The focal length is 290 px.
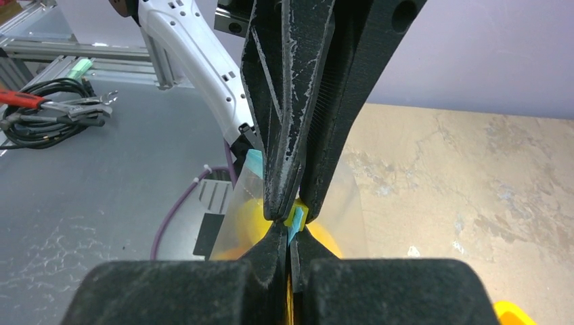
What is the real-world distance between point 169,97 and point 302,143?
0.597 metres

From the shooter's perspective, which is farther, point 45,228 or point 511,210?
point 511,210

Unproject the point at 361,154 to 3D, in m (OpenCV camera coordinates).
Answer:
(0.126, -0.021, 0.540)

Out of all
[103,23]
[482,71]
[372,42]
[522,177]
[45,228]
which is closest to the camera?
[372,42]

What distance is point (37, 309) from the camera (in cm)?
35.1

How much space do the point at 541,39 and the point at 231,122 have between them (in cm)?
59.3

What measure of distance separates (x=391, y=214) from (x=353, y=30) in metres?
0.407

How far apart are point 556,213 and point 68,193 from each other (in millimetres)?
781

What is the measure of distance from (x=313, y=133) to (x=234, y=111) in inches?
10.31

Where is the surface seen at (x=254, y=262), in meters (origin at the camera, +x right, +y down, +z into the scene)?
(-0.010, 0.026, 0.079)

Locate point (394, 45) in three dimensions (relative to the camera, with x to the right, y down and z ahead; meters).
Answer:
(0.034, -0.040, 0.097)

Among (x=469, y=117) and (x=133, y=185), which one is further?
(x=469, y=117)

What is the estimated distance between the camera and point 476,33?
54.0cm

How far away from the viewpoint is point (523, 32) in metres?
0.532

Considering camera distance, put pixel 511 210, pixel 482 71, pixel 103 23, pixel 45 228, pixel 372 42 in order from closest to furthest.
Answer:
pixel 372 42 → pixel 45 228 → pixel 511 210 → pixel 482 71 → pixel 103 23

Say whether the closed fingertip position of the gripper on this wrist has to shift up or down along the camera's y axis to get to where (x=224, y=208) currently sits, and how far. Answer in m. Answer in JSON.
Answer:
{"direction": "down", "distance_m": 0.039}

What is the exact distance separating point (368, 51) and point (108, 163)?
20.85 inches

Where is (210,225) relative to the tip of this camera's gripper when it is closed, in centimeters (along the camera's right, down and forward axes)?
(-11.9, 6.1, 28.1)

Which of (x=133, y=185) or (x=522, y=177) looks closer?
(x=133, y=185)

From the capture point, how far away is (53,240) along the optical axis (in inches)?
16.08

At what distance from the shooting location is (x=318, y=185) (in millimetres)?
109

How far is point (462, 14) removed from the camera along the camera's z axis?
51.8 centimetres

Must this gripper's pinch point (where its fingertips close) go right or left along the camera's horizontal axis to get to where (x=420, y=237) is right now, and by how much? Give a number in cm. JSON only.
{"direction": "right", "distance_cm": 19.2}

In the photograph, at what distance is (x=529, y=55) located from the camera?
22.10 inches

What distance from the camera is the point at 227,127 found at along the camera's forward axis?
1.199 ft

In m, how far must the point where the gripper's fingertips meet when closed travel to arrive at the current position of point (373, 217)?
0.337

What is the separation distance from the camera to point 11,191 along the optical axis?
18.05 inches
